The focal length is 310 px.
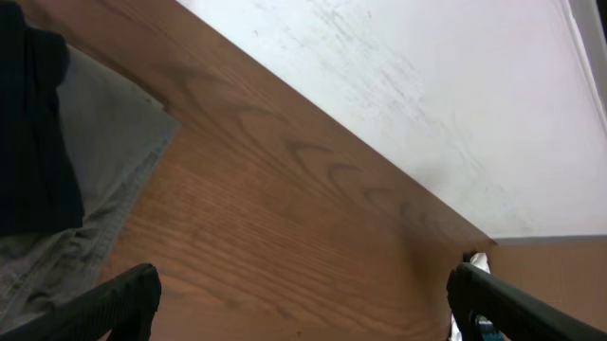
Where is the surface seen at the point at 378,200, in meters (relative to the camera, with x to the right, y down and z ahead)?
(0.151, 0.060, 0.639)

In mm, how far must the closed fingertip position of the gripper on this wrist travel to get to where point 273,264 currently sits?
353

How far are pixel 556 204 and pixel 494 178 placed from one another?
8.38 inches

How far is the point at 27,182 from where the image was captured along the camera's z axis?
0.221m

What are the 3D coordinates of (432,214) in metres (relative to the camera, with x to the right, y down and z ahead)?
(0.326, 0.111, 0.790)

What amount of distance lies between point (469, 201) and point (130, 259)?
31.41 inches

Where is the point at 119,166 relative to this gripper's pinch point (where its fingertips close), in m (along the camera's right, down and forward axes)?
(-0.165, -0.038, 0.176)

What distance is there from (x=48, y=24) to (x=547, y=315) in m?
0.428

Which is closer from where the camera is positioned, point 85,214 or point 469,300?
point 469,300

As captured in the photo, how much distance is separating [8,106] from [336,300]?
0.463 meters

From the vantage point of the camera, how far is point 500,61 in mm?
408

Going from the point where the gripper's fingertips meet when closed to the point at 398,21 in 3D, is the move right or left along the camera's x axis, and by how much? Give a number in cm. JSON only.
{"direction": "right", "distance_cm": 11.7}

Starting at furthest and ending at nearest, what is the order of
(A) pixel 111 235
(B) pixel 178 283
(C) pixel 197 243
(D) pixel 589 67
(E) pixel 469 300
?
(D) pixel 589 67
(C) pixel 197 243
(B) pixel 178 283
(A) pixel 111 235
(E) pixel 469 300

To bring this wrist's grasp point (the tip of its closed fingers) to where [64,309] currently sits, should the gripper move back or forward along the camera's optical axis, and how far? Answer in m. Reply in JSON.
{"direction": "back", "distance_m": 0.033}

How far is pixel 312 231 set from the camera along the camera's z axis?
1.621 feet

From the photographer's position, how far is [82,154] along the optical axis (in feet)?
0.842

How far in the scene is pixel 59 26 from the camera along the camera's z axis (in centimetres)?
31.0

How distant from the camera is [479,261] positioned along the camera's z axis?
2.930 feet

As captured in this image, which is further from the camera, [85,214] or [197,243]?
[197,243]

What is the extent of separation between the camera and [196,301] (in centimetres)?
35.1

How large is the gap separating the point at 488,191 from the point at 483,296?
2.571 ft

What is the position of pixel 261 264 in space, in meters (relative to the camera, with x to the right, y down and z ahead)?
(-0.061, 0.127, 0.418)

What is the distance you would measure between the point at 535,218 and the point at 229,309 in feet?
2.868

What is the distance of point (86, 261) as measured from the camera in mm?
263

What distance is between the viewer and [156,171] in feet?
1.141

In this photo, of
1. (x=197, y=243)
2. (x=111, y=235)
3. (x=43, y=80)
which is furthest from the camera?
(x=197, y=243)
